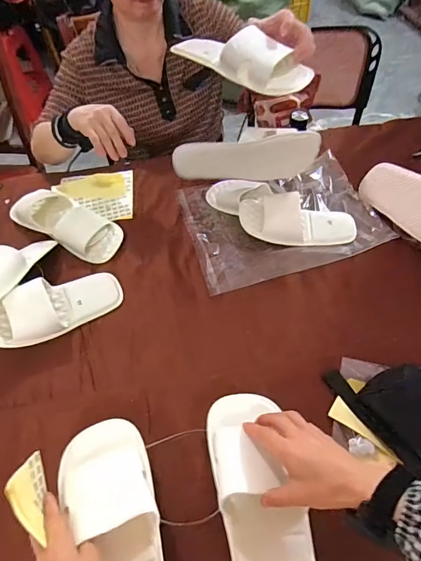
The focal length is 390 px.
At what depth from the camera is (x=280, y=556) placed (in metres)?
0.454

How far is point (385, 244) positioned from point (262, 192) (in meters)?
0.267

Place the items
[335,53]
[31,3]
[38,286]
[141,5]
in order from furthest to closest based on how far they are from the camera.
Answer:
[31,3] > [335,53] > [141,5] > [38,286]

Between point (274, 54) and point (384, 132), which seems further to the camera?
point (384, 132)

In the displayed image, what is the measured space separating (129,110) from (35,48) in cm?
166.8

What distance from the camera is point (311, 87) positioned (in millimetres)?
1356

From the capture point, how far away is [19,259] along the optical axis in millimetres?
680

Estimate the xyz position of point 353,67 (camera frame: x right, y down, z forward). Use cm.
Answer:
(49.0, -72.8, 134.8)

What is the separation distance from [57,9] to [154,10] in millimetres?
1664

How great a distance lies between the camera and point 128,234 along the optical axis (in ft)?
2.671

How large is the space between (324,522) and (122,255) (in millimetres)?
559

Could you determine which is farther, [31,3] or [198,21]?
[31,3]

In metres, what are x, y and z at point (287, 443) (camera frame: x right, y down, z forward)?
(0.088, 0.184, 0.447)

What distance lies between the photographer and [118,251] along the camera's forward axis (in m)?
0.789

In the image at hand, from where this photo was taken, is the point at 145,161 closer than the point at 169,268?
No

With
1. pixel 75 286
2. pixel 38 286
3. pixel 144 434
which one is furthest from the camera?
pixel 75 286

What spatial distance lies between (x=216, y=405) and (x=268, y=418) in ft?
0.311

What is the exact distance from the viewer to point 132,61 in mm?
900

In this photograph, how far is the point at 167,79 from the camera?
3.089 ft

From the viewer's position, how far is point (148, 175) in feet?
3.091

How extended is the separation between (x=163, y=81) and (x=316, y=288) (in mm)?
618

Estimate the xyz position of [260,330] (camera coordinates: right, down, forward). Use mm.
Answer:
(85, 85, 671)

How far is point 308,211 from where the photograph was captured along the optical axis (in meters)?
0.799
